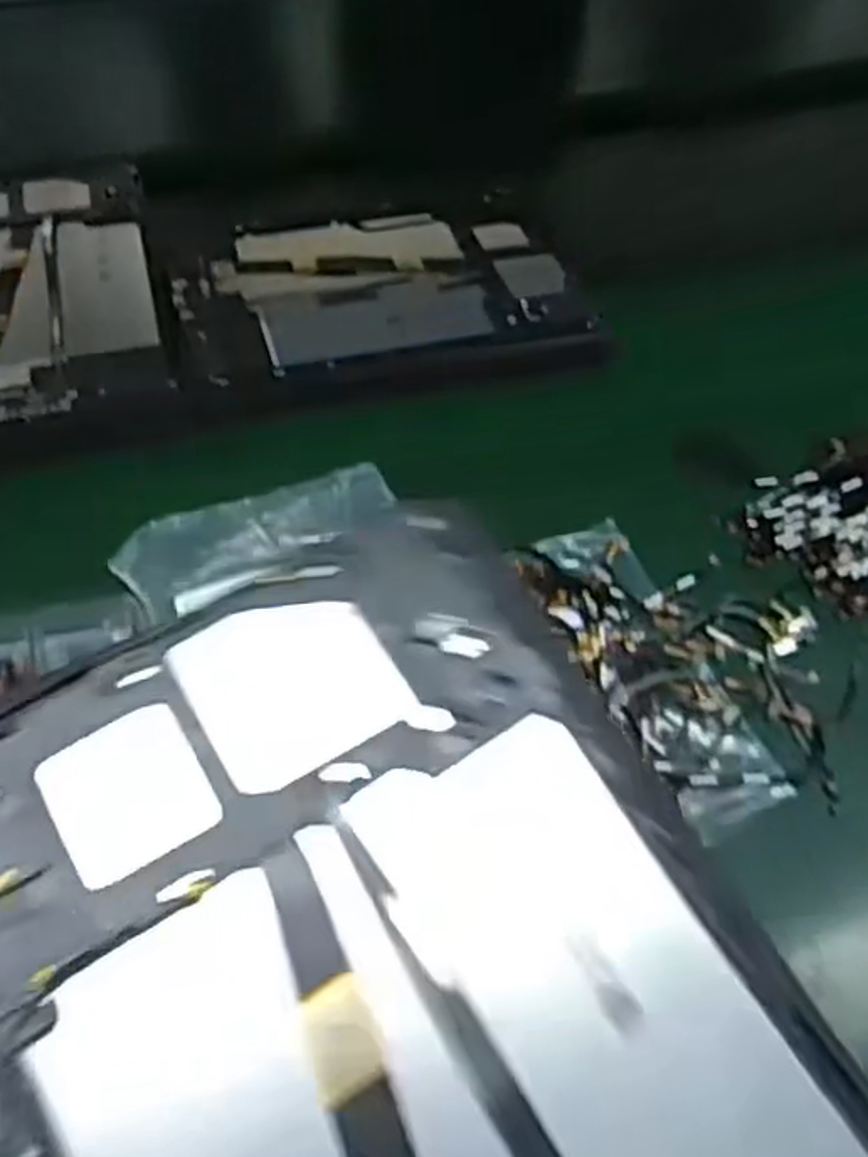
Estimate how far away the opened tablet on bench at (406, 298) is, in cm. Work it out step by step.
Endpoints: (174, 329), (574, 276)
Physical span ~ 23.7 cm
Span in the image = sqrt((574 - 174)**2 + (329 - 276)**2) = 403 px
Focal length ~ 1000 px
Depth = focal length * physical span / span in the image = 1000 * 23.7 / 403 = 58.8 cm
